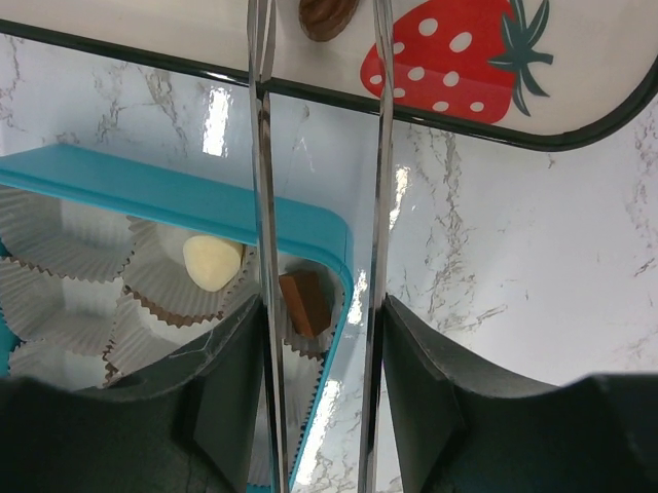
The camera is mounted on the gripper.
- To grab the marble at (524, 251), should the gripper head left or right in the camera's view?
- right
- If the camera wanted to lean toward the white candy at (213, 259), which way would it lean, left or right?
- left
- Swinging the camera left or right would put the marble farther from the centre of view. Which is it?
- left
